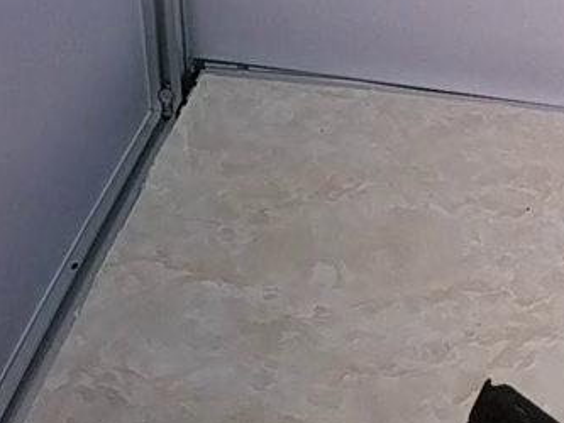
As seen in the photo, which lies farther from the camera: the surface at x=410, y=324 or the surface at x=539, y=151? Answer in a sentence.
My answer is the surface at x=539, y=151.
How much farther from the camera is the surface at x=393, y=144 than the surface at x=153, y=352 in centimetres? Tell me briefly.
Roughly 13 cm.
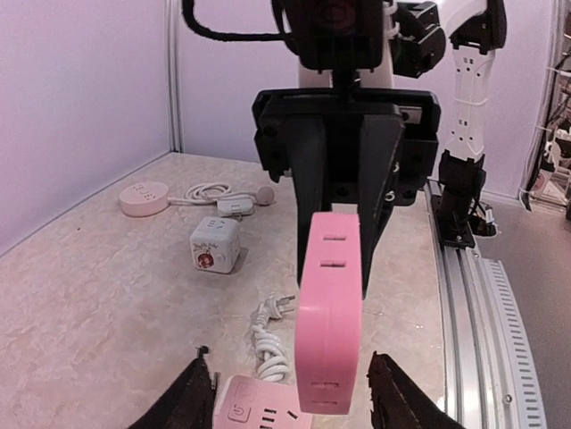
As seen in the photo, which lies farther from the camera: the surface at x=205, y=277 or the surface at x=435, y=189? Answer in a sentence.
My answer is the surface at x=435, y=189.
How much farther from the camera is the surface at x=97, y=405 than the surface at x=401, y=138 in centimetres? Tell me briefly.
Roughly 10 cm.
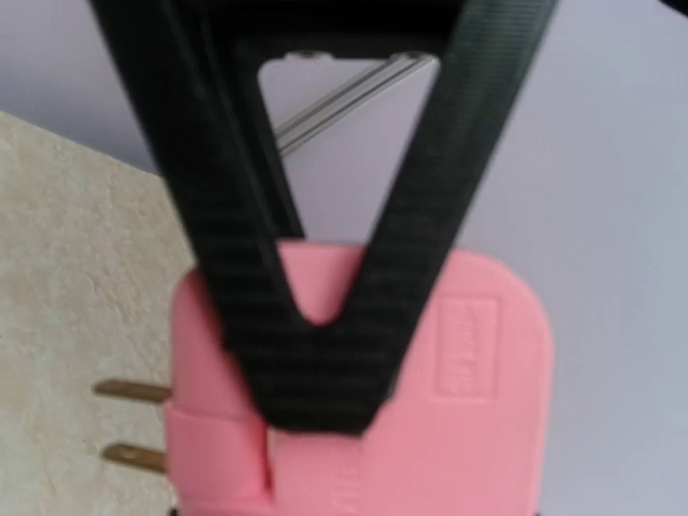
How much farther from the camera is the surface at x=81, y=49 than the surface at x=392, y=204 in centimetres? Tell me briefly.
Roughly 51 cm.
